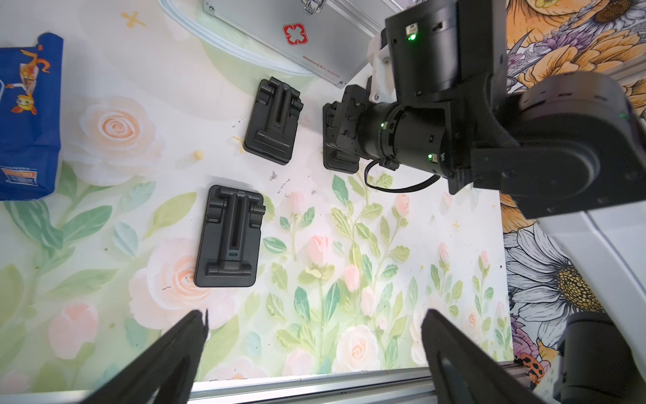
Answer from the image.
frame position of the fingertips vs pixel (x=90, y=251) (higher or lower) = lower
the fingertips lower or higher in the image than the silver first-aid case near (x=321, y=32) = lower
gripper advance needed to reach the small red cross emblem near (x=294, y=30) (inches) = 13.5
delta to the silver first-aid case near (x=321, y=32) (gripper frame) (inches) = right 0.3, up 5.4, forward 13.5
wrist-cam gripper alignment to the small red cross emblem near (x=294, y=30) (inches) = left 1.2, up 5.6
